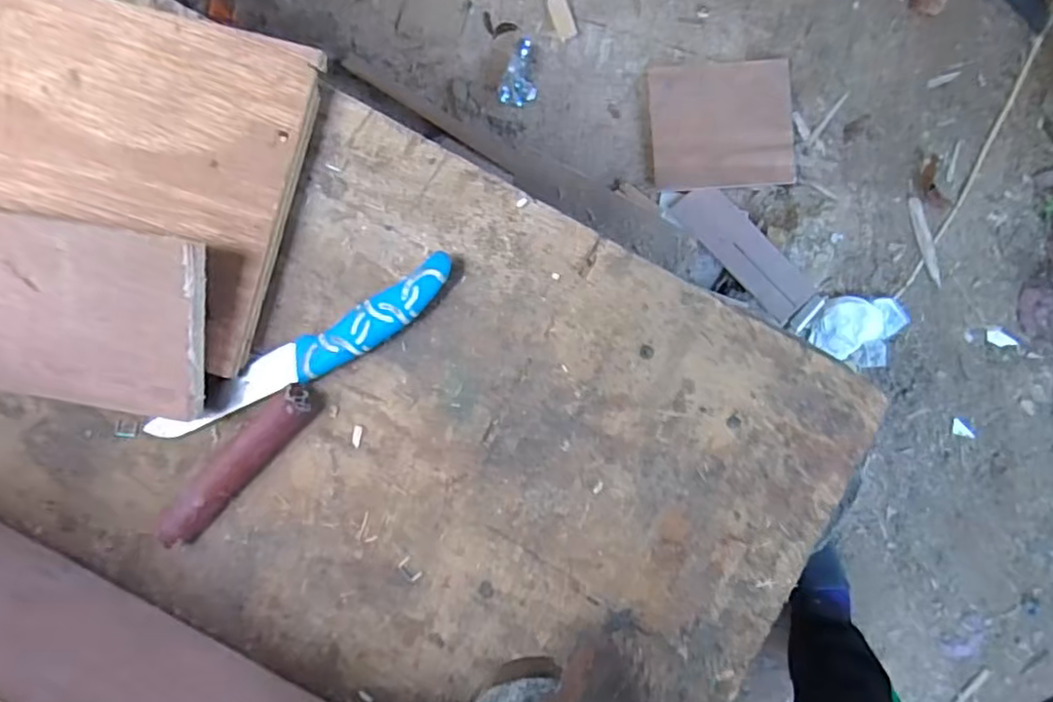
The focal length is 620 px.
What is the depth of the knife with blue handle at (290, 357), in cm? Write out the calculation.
Edge pixels: (152, 436), (452, 260)
Physical size: about 18.3 cm
Size in the image = sqrt((452 - 152)^2 + (436 - 260)^2) = 348 px
Distance = focal length * physical size / size in the image = 620 * 18.3 / 348 = 32.6 cm
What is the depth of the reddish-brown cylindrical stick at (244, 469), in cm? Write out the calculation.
Edge pixels: (312, 386), (160, 543)
Physical size: about 11.4 cm
Size in the image = sqrt((312 - 160)^2 + (543 - 386)^2) = 219 px
Distance = focal length * physical size / size in the image = 620 * 11.4 / 219 = 32.3 cm
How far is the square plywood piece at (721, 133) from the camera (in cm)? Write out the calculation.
Edge pixels: (649, 126), (792, 127)
Physical size: about 25.7 cm
Size in the image = sqrt((792 - 649)^2 + (127 - 126)^2) = 143 px
Distance = focal length * physical size / size in the image = 620 * 25.7 / 143 = 111.4 cm
